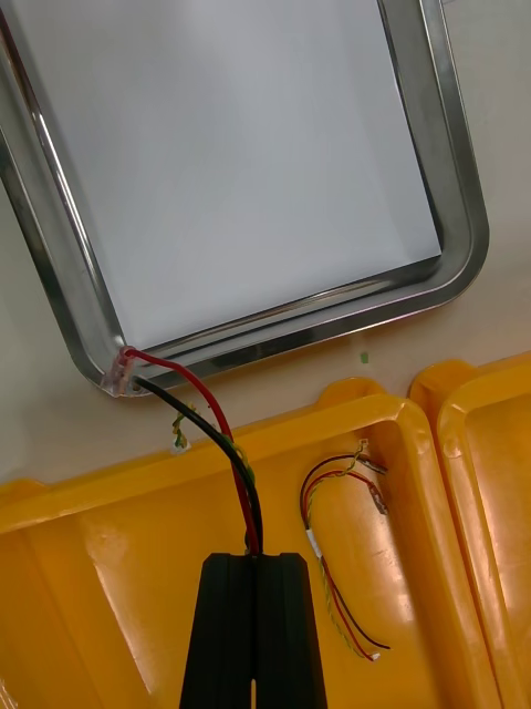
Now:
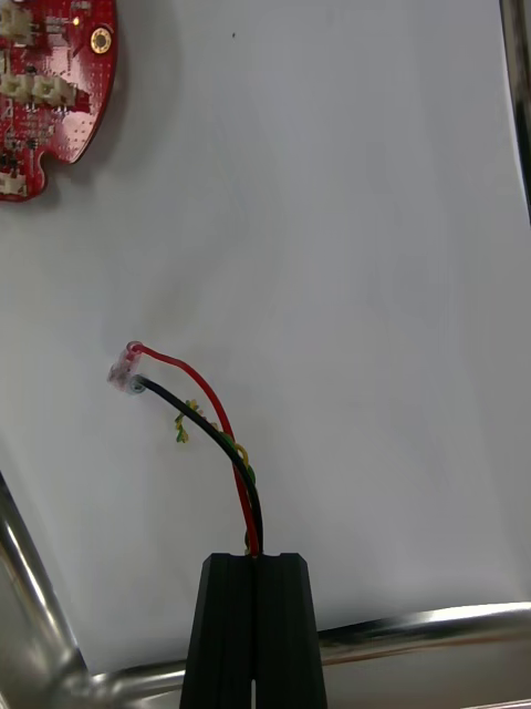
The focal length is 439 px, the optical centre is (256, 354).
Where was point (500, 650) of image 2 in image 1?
[394, 291]
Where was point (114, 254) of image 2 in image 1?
[151, 45]
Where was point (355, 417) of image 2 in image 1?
[295, 142]
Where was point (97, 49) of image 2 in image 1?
out of view
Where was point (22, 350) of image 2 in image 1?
[93, 110]
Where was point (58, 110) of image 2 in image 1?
out of view
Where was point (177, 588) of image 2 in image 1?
[188, 278]
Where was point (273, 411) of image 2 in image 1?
[246, 141]
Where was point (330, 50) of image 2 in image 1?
out of view
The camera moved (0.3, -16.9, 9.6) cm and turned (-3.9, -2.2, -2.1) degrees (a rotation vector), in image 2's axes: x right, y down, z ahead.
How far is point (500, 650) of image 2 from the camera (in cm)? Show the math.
In image 1: (394, 291)
Lens distortion: small
Corrected for the turn = (394, 291) rotated by (3.9, 2.2, 2.1) degrees = (417, 265)
Parallax in y = 265 - 650 = -385 px
Pixels from centre = 265 - 354 = -89 px
Depth = (focal length × move down - pixels from centre × move ahead) / parallax = (439 × (-16.9) - (-89) × 9.6) / (-385) = (-7419.1 - (-854.4)) / (-385) = -6564.7 / (-385) = 17.1 cm
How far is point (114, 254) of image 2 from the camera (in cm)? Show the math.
In image 1: (151, 45)
Lens distortion: small
Corrected for the turn = (151, 45) rotated by (3.9, 2.2, 2.1) degrees = (176, -3)
Parallax in y = -3 - 254 = -257 px
Pixels from centre = -3 - 354 = -357 px
Depth = (focal length × move down - pixels from centre × move ahead) / parallax = (439 × (-16.9) - (-357) × 9.6) / (-257) = (-7419.1 - (-3427.2)) / (-257) = -3991.9 / (-257) = 15.5 cm
